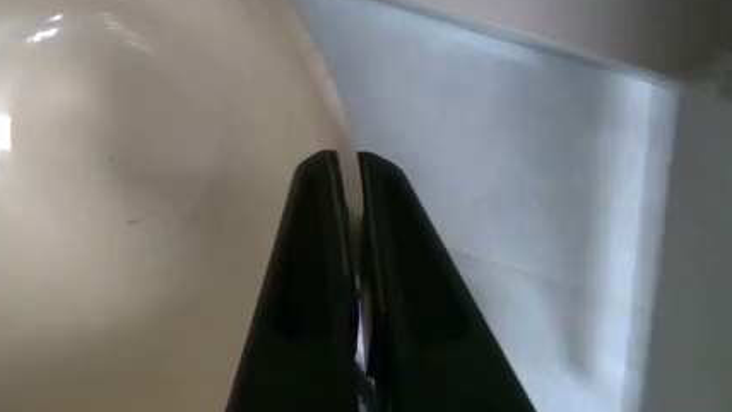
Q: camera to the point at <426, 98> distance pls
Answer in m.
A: 0.699 meters.
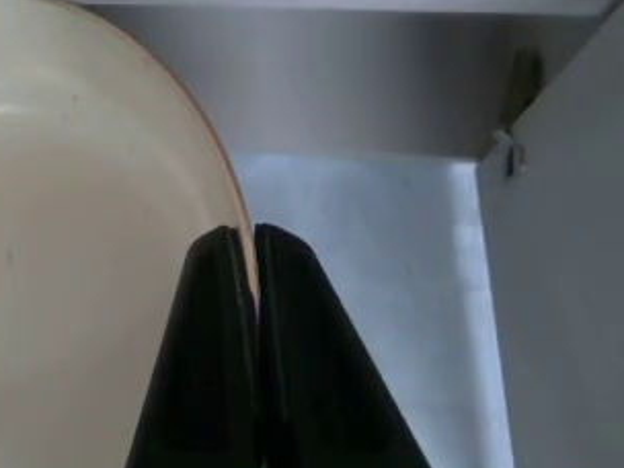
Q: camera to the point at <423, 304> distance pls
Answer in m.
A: 0.763 meters.
